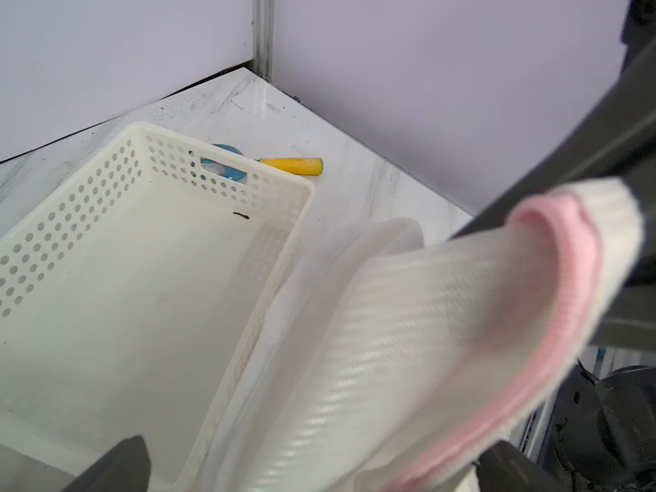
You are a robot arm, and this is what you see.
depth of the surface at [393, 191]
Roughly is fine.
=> 59 cm.
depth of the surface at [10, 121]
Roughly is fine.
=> 46 cm.
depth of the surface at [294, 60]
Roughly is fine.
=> 73 cm.
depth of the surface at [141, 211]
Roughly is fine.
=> 46 cm.
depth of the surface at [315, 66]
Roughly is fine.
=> 70 cm.
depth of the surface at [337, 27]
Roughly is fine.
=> 63 cm.
